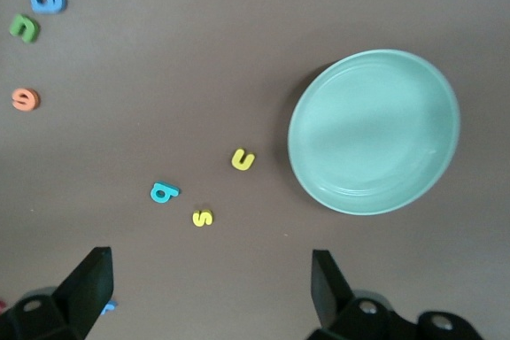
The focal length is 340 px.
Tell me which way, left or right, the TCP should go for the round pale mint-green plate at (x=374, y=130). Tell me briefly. Confirmed: right.
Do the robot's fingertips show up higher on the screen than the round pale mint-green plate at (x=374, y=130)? No.
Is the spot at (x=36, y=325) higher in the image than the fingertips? No.
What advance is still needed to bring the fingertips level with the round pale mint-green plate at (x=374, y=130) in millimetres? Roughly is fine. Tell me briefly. Estimated 255 mm.
